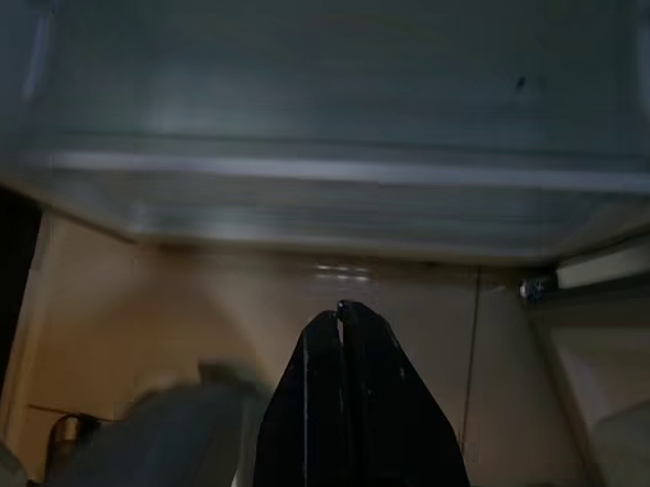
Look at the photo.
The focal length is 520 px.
the depth at point (548, 260)? A rough figure will do. Answer: 0.57 m
Depth to point (548, 381), please. A rough figure will do. Answer: 0.62 m
is point (450, 346) further away than 1.2 m from cam
Reply YES or NO. Answer: NO
Which one is more in the foreground, point (555, 250) or point (361, 412)? Answer: Point (361, 412)
